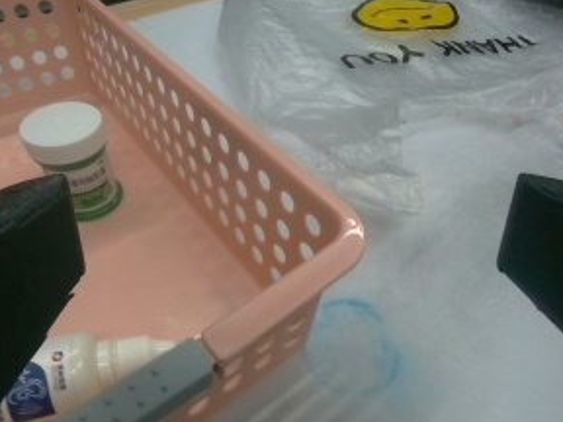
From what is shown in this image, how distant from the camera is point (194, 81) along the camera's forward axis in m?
0.199

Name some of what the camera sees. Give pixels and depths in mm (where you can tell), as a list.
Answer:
- white bottle (79, 372): 155 mm
- basket (247, 167): 183 mm
- faint blue ring (354, 340)
- small white-capped jar (67, 157): 208 mm

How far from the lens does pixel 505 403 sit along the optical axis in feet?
0.612

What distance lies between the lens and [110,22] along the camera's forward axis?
0.246 metres

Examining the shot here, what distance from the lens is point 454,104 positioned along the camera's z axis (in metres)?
0.347

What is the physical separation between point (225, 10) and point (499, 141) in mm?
305

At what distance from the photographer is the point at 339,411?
0.180 metres

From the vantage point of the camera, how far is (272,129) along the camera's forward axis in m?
0.314

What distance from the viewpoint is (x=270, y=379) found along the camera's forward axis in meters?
0.188

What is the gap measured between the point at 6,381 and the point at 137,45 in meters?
0.203

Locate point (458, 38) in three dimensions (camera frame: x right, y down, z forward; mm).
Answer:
(179, -175, 434)

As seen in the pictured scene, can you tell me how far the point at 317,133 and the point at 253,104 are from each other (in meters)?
0.059

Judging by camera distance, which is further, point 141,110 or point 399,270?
point 141,110

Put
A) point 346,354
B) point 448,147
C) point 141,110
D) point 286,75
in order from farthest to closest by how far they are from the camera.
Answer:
point 286,75
point 448,147
point 141,110
point 346,354

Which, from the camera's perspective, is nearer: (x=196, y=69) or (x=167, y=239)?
(x=167, y=239)

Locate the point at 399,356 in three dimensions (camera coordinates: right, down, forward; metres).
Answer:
(0.055, 0.068, 0.199)

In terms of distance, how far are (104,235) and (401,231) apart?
171 millimetres

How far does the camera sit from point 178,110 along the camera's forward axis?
0.214 meters
